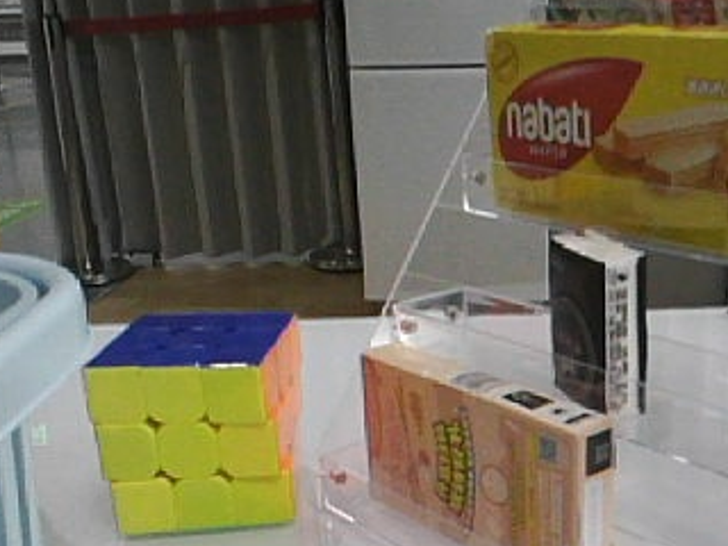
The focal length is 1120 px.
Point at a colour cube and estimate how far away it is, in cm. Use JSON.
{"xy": [189, 392], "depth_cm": 54.6}
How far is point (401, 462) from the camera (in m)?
0.566
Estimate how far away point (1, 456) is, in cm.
30.1
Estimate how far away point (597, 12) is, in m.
0.557
